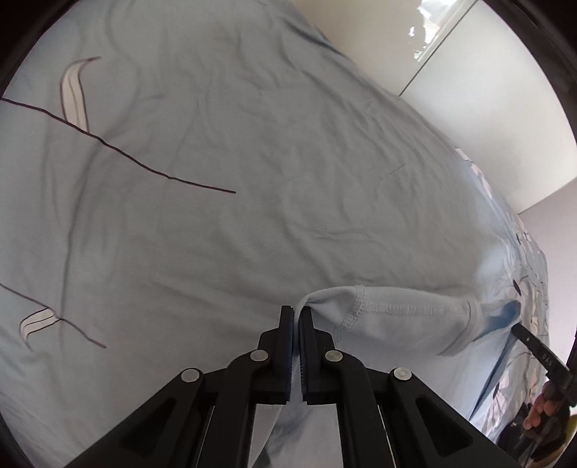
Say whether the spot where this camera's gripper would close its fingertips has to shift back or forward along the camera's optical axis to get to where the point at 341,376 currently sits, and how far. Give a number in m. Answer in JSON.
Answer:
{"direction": "back", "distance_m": 0.061}

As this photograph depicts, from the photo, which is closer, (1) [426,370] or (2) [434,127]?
(1) [426,370]

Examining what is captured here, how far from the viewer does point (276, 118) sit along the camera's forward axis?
0.250 m

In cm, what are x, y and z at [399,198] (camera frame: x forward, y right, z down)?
(27.8, 15.3, -7.1)

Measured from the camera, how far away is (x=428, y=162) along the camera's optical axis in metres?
0.329

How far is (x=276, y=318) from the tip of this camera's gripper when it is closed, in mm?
63

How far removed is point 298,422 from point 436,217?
0.333 m

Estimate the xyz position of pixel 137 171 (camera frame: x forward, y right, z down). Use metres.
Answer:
(0.173, -0.149, -0.077)

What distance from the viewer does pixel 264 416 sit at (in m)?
0.155

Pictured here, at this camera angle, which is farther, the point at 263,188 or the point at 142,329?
the point at 263,188

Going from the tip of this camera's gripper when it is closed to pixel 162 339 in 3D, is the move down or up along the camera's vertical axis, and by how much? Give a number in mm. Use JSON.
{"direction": "down", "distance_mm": 42}

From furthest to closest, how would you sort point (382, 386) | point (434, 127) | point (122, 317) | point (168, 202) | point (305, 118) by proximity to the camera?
point (434, 127)
point (305, 118)
point (168, 202)
point (122, 317)
point (382, 386)

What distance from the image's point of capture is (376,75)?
49.8 cm

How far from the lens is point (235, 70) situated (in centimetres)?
21.8

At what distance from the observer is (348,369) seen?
0.235 feet

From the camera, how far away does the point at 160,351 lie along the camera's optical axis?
152 millimetres

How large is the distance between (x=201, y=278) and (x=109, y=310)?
96 millimetres

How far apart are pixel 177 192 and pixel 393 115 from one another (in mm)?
395

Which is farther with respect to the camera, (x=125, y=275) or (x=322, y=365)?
(x=125, y=275)

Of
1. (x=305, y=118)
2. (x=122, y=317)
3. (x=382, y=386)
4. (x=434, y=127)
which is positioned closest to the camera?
(x=382, y=386)

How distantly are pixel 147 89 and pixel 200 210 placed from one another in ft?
0.522

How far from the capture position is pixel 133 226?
0.564 ft

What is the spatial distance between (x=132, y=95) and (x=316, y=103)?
0.250m

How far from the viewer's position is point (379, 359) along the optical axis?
0.200m

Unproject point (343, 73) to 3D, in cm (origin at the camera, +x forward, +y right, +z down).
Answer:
(32.3, 10.6, -34.0)

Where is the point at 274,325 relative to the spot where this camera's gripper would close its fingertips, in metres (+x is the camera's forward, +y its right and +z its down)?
(0.054, -0.012, 0.031)

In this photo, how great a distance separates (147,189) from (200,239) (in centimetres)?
7.7
